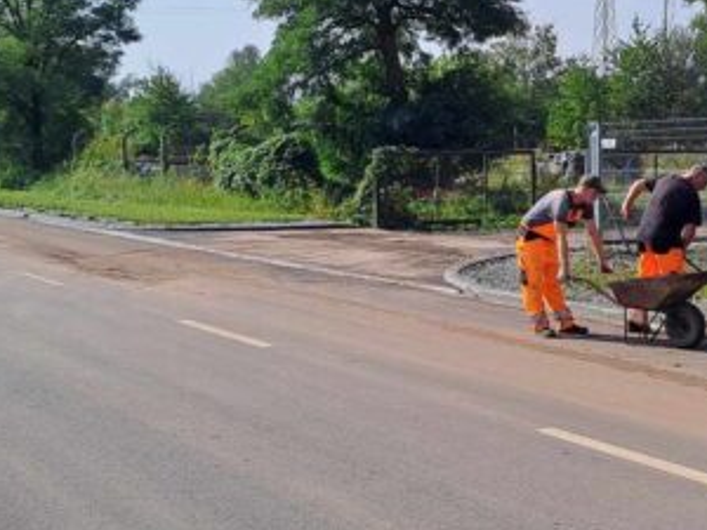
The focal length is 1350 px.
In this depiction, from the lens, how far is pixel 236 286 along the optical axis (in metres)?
19.5

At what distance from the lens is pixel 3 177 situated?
203ft

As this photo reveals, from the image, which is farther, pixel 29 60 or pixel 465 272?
pixel 29 60

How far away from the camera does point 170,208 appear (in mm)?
38578

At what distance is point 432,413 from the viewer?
9577 mm

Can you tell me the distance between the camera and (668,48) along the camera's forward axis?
2810 inches

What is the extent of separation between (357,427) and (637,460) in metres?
2.07

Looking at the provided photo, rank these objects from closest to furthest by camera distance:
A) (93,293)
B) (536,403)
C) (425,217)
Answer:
(536,403) < (93,293) < (425,217)

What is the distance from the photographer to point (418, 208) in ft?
107

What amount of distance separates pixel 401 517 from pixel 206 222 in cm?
2695

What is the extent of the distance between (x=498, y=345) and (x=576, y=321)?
178 centimetres

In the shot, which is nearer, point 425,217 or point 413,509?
point 413,509

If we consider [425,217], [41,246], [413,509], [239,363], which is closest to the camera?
[413,509]

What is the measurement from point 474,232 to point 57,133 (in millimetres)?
39505

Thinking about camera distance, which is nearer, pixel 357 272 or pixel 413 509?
pixel 413 509

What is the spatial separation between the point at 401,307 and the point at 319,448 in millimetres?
8471

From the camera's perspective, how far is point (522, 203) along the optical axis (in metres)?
32.6

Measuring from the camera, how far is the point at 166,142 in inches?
1926

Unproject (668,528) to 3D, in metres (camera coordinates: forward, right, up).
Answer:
(6.44, 1.53, -1.29)

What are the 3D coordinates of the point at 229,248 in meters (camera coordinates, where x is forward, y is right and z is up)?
(27.08, -2.37, 0.31)

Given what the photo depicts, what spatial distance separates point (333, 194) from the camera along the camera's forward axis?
36.2 m

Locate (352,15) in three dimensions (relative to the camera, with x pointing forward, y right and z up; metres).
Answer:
(35.73, 0.02, 6.45)

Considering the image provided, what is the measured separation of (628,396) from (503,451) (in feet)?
7.26
